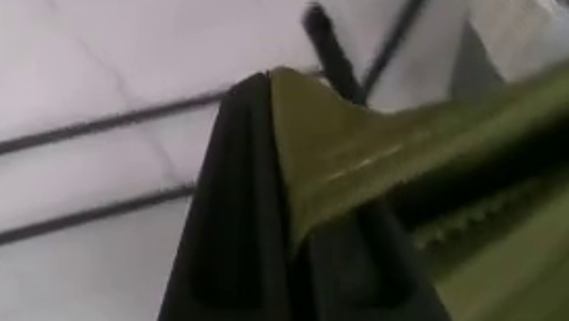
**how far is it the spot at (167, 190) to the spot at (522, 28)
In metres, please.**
~0.561 m

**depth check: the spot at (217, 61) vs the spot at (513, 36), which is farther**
the spot at (217, 61)

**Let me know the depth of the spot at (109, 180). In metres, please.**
~1.042 m

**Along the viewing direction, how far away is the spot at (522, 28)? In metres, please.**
~0.763 m

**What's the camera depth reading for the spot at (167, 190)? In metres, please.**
~1.049 m

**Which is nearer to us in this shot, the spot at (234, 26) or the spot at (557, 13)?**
the spot at (557, 13)

